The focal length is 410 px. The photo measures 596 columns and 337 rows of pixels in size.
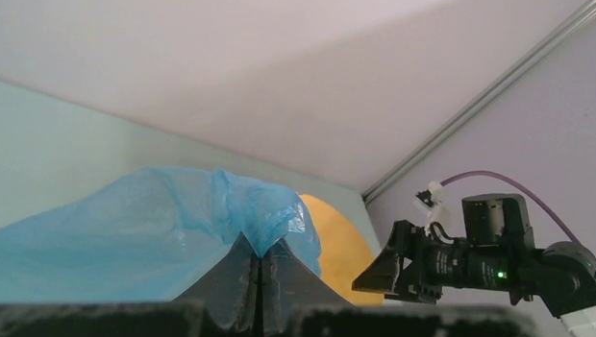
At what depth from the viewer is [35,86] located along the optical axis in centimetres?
76.2

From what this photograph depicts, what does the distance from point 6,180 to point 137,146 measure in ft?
0.87

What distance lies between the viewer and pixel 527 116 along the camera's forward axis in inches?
39.69

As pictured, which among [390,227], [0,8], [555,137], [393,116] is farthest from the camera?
[390,227]

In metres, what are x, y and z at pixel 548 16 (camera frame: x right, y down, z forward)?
(0.544, -0.331, 0.950)

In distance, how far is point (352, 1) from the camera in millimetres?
806

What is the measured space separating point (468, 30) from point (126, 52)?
0.71 meters

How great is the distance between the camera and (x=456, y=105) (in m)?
1.10

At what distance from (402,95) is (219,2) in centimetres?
50.1

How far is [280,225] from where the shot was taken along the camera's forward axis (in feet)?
0.41

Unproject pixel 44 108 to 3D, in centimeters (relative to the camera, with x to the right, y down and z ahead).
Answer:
(-49.1, -11.7, 76.3)

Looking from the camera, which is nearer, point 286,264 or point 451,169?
point 286,264

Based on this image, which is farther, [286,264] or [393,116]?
[393,116]

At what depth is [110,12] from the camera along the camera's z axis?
69.9 centimetres

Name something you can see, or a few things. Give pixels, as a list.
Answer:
- film (136, 237)

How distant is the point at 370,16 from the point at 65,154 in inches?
25.31

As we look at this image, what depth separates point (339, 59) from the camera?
0.90 meters

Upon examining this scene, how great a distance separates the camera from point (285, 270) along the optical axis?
0.317 ft
